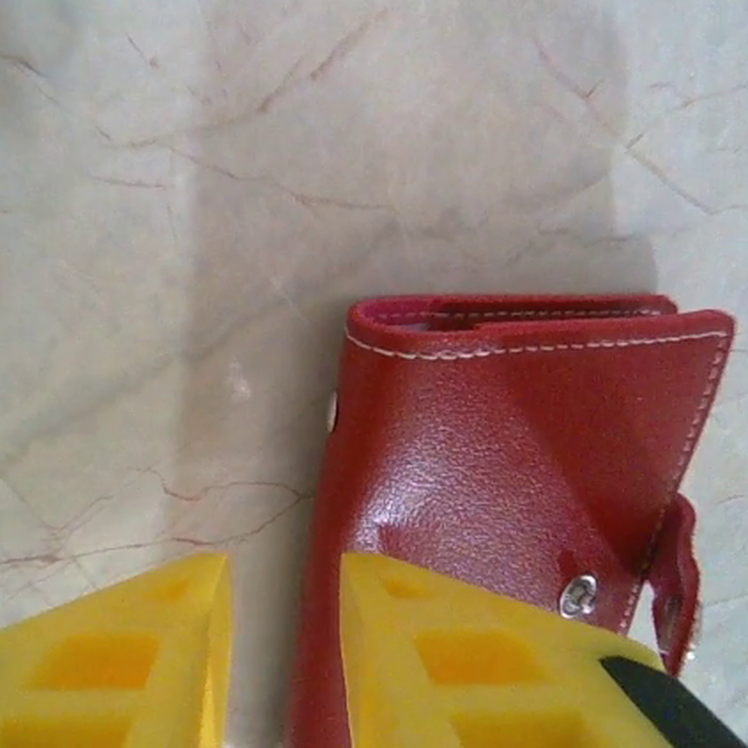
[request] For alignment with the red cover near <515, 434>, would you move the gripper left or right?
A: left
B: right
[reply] B
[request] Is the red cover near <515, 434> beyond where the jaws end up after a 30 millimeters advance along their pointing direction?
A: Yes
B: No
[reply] B
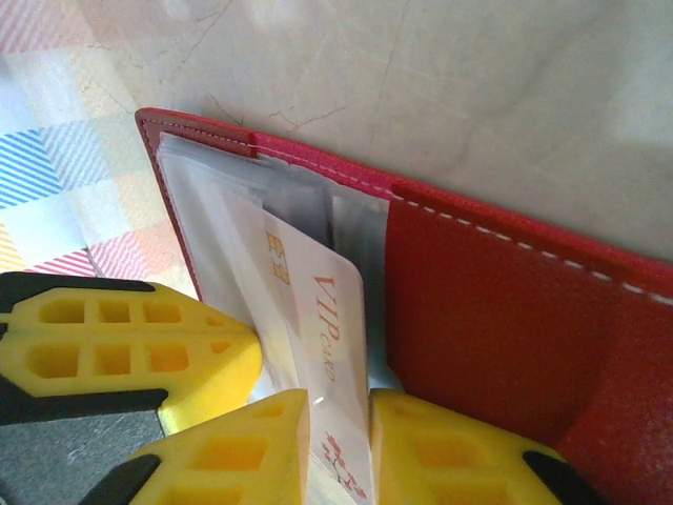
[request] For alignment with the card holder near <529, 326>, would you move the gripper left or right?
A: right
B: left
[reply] A
